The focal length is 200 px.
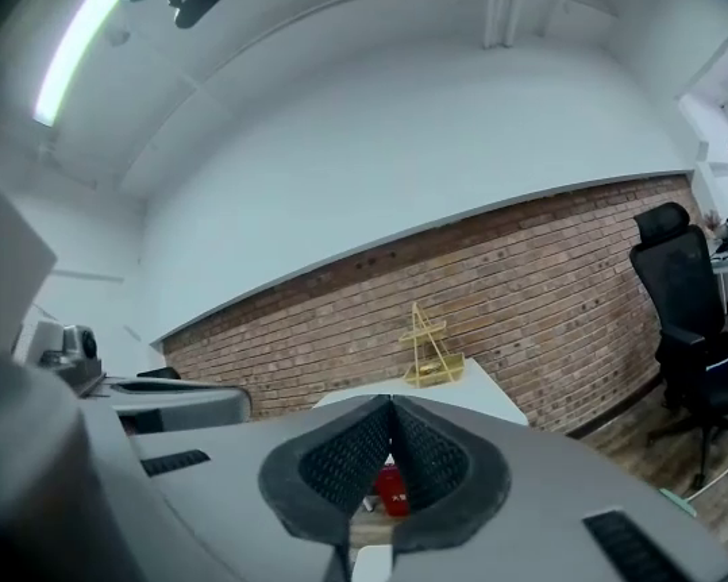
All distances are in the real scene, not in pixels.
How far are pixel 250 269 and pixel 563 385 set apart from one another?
6.258ft

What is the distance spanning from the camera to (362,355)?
3.514ft

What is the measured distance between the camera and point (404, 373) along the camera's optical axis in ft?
3.27

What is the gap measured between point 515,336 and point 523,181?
31.19 inches

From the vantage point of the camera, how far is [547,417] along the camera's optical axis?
0.74 m

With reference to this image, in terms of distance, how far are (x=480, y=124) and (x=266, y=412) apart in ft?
7.29

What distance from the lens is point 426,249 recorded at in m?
1.02

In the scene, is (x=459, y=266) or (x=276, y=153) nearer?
(x=459, y=266)

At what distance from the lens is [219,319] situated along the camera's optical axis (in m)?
1.42

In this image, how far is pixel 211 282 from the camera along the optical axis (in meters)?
1.28

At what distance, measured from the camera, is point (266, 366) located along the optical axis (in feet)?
4.12

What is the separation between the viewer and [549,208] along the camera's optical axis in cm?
82.3

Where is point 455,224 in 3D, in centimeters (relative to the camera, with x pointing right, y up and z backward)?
(47.5, 35.3, -97.8)

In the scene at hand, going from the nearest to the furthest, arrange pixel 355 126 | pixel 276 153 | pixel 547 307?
pixel 547 307, pixel 355 126, pixel 276 153

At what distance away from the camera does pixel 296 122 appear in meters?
1.18

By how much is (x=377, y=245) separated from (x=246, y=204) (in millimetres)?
935

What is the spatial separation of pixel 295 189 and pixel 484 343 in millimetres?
1338

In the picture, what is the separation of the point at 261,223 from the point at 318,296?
0.57 m

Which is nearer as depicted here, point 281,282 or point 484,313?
point 484,313

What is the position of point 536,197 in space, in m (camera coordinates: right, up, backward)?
(0.881, 0.500, -0.790)

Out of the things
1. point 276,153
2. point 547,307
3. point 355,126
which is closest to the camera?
point 547,307

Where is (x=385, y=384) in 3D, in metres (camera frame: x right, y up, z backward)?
(0.102, -0.473, -0.974)

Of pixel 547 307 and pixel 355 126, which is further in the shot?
pixel 355 126
